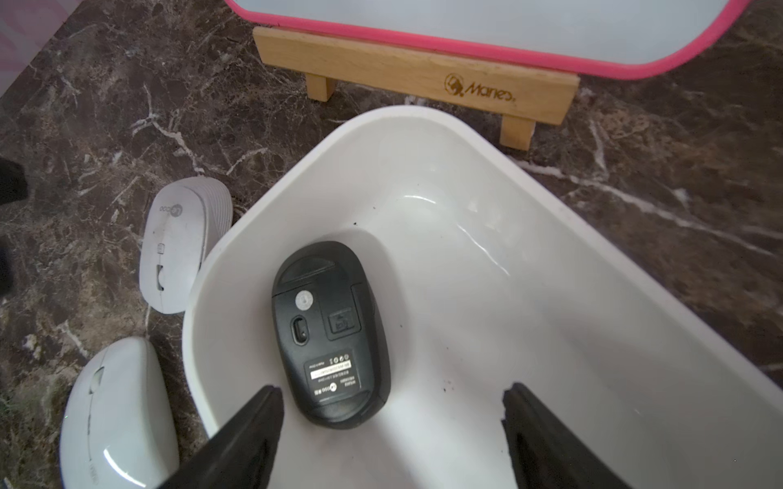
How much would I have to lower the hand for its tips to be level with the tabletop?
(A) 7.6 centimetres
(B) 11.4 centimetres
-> A
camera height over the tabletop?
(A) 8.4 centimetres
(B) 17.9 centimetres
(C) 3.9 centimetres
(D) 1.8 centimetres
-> B
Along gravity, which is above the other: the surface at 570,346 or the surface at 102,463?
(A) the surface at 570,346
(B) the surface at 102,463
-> B
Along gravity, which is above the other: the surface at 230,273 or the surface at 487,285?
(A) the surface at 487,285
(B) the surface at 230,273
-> B
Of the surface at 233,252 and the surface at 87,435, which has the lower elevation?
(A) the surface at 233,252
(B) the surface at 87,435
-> B
